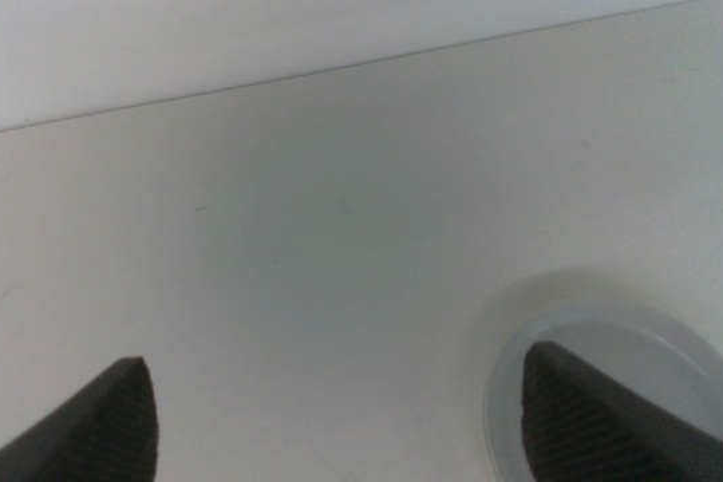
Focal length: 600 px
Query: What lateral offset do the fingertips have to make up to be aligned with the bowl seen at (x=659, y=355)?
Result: Right 23.9 centimetres.
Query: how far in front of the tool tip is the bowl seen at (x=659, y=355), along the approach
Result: 27.6 centimetres.
